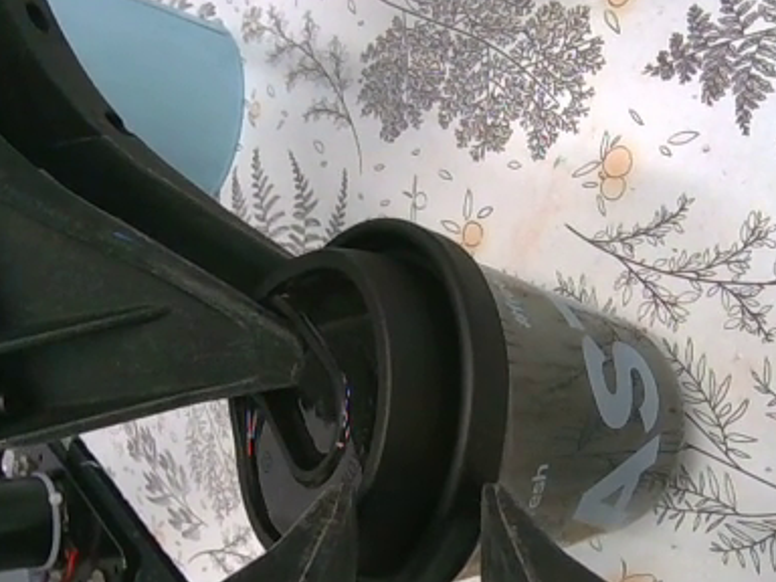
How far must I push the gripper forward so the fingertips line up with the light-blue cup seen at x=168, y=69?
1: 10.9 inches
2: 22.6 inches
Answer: 1
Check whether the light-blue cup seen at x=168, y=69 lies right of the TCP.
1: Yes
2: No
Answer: 2
